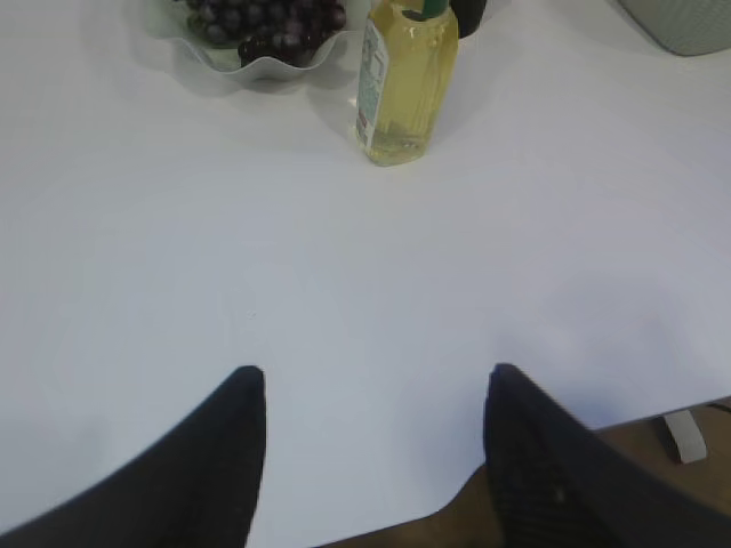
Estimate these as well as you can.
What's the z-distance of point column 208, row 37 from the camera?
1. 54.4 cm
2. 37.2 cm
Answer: 1
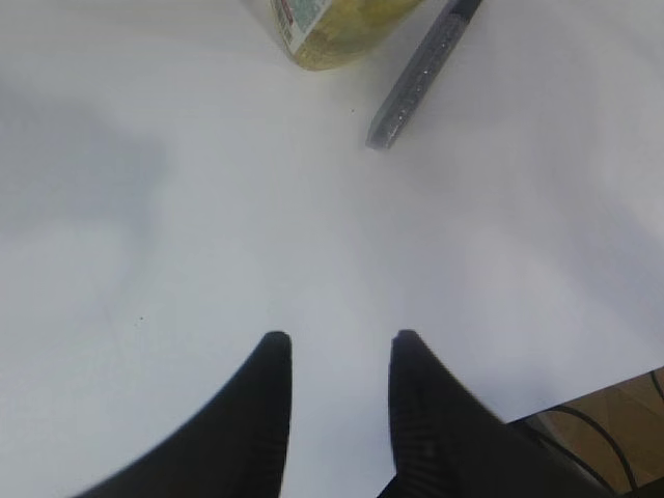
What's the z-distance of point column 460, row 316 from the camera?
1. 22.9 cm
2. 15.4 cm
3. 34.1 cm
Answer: 3
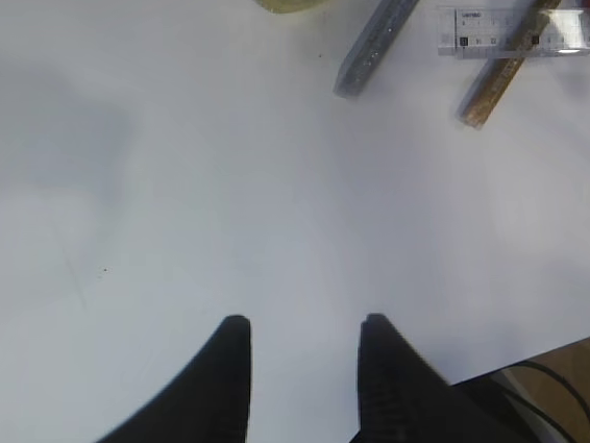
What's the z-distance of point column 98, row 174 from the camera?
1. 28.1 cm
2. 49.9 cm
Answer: 1
